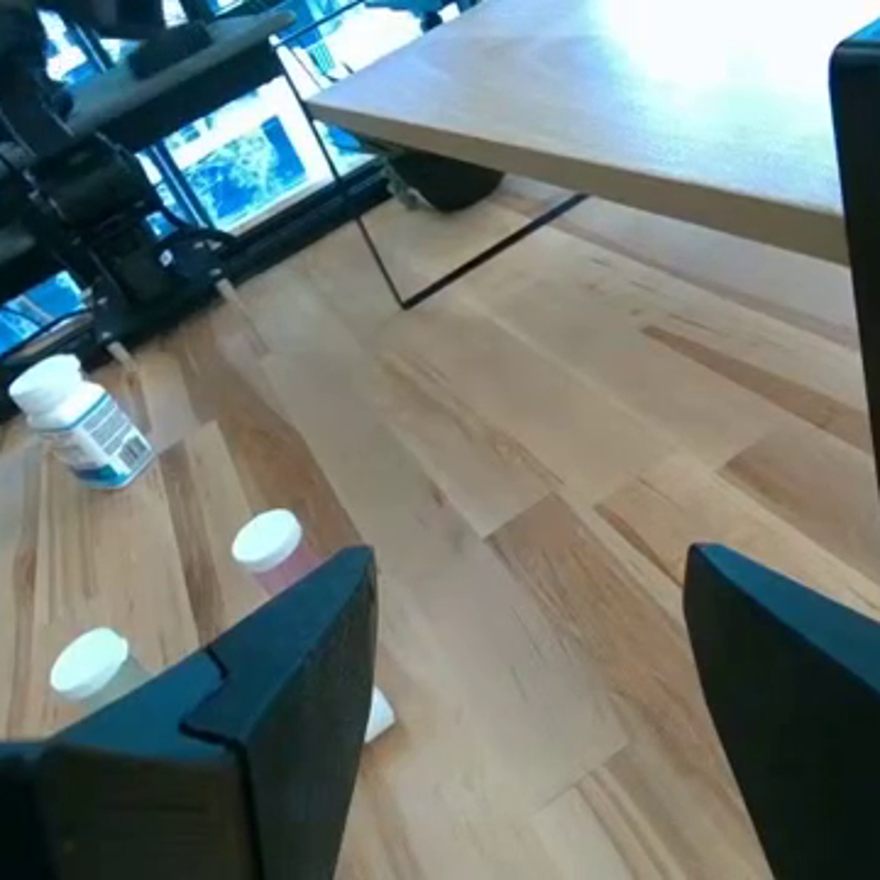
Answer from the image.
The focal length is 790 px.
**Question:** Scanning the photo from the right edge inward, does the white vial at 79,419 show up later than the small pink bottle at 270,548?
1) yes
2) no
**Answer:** 1

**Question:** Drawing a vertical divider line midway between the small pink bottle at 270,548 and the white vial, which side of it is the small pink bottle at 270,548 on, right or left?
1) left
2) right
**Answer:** 2

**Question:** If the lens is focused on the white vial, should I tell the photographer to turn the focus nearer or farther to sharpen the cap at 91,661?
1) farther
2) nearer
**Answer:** 2

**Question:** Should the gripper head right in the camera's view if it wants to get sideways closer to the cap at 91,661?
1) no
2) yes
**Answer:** 1

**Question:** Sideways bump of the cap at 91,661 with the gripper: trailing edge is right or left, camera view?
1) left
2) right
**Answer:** 2

